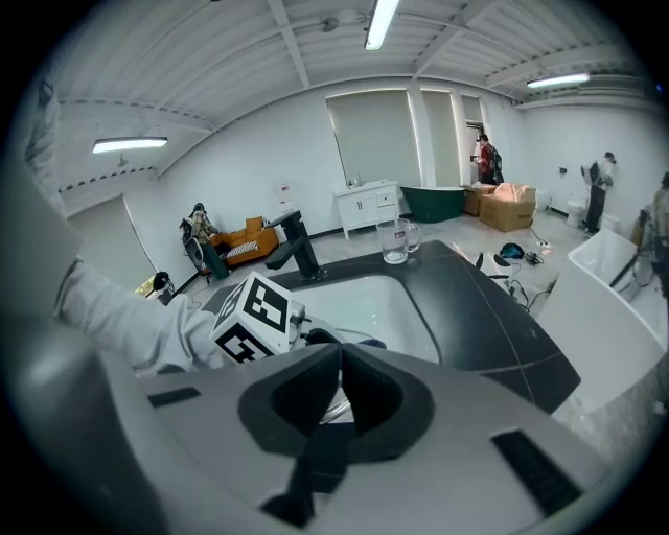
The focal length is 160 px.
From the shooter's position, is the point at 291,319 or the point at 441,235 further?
the point at 441,235

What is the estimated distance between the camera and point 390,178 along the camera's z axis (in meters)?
2.69

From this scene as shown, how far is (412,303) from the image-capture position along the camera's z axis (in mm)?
289

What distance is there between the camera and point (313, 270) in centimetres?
43.0

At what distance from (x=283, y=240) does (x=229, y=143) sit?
224.0cm

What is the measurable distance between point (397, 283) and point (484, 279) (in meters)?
0.20

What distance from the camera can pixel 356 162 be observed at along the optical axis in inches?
99.69

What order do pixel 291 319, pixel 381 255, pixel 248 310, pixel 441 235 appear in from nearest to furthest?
pixel 248 310
pixel 291 319
pixel 381 255
pixel 441 235

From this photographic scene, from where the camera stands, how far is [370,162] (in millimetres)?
2539

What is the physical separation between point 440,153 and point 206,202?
4.94 meters

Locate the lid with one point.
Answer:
(336, 406)

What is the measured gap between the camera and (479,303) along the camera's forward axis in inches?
9.05

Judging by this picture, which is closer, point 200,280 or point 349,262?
point 349,262

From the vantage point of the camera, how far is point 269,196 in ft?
8.86

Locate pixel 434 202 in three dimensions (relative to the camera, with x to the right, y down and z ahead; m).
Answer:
(1.542, -1.090, 2.260)

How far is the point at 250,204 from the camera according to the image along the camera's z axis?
273.5 cm

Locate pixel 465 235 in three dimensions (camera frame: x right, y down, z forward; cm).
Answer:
(180.6, -47.3, 190.3)

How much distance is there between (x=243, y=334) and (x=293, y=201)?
2870 millimetres
